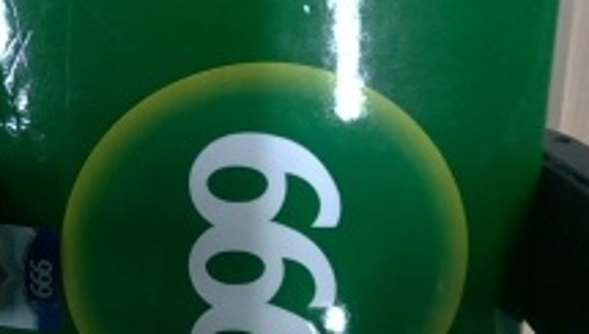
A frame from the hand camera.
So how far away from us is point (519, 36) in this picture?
The depth is 8.0 centimetres.
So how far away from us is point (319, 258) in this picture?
The depth is 8.2 centimetres.
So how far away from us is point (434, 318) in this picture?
The depth is 8.8 centimetres.
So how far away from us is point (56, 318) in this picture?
The depth is 8.1 centimetres.
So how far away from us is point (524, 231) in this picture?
The depth is 8.9 centimetres.
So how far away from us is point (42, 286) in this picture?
The depth is 8.0 centimetres.
